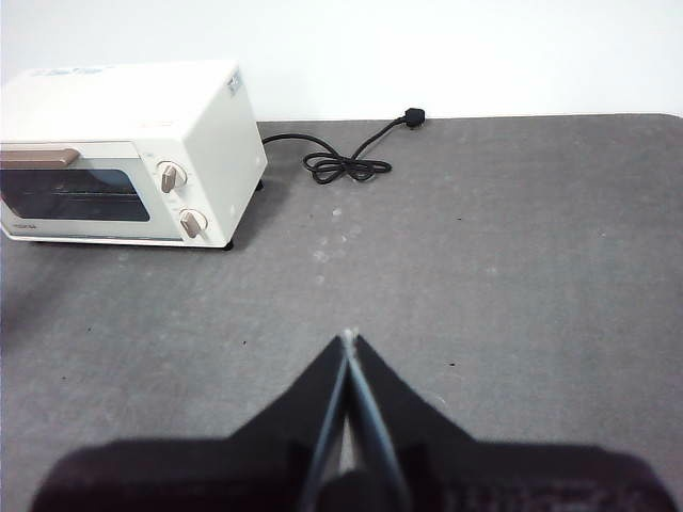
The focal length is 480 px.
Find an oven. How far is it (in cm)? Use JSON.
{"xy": [129, 118], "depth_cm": 58.5}
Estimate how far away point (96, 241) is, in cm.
70.0
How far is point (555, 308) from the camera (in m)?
0.568
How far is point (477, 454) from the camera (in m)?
0.056
